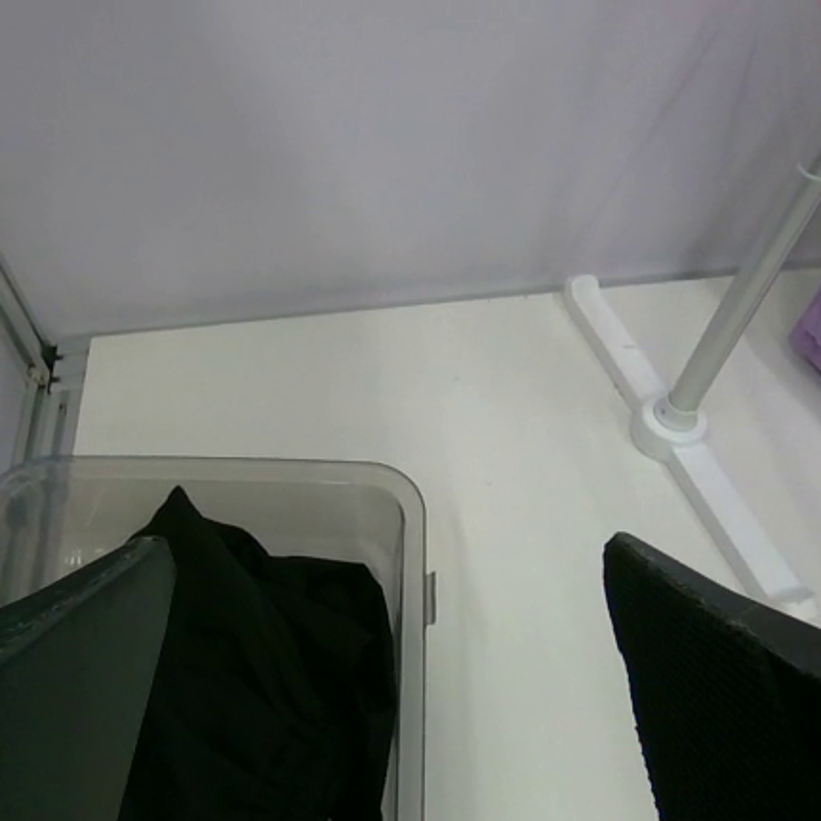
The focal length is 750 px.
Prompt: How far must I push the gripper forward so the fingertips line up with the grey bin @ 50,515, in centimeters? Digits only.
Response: 22.7

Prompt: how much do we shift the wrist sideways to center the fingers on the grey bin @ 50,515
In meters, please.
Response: 0.236 left

